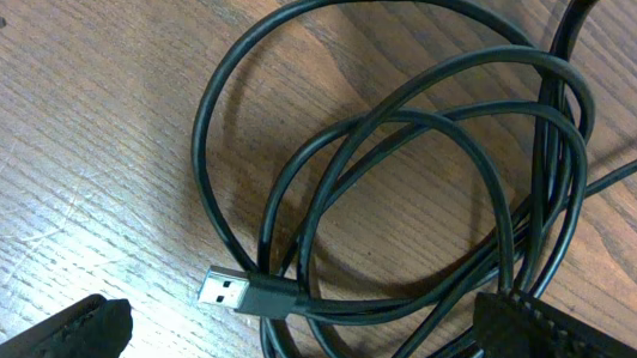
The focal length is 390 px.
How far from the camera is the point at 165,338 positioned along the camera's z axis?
0.474 ft

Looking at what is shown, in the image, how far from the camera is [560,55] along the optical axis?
16.5cm

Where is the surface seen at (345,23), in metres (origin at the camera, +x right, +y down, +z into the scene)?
(0.010, -0.061, 0.153)

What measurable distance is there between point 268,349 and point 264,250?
4.0 cm

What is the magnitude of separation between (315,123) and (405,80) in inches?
1.63

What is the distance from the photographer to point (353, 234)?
158 mm

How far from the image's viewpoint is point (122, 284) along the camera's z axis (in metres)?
0.14

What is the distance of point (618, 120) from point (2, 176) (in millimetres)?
254

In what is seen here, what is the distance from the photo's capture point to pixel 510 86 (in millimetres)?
170

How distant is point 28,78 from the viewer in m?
0.13

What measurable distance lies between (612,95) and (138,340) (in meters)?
0.23

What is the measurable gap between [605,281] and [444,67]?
12.9 centimetres

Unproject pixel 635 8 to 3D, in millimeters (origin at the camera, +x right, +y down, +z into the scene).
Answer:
(144, -77, 181)

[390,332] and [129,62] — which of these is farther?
[390,332]

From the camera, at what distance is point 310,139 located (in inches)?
5.72

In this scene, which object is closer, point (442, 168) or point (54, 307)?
point (54, 307)

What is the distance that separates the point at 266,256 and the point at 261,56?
7.6 cm

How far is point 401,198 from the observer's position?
162mm

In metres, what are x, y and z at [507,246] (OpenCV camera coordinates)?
(0.077, 0.027, 0.161)

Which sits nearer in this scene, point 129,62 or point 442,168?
point 129,62

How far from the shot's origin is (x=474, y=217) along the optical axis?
169mm
